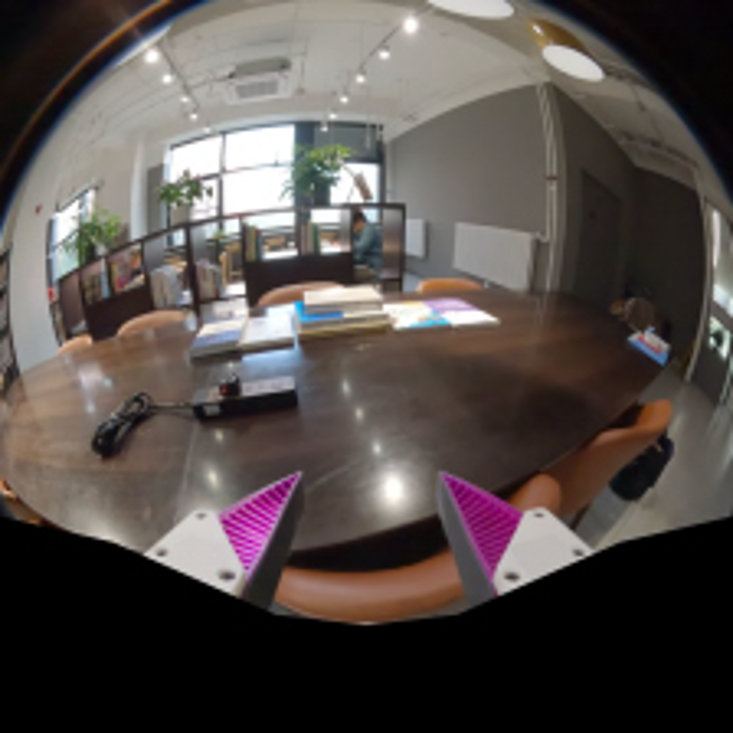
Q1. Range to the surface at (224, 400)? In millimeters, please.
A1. 500 millimeters.

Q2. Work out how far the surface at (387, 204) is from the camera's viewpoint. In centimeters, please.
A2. 191.4 centimeters.

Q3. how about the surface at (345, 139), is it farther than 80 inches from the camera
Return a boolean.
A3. True

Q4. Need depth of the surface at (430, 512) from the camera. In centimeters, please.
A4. 33.9 centimeters.

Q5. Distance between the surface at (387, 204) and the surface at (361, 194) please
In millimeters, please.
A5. 228 millimeters.

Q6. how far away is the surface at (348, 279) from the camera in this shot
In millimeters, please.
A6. 2004 millimeters.

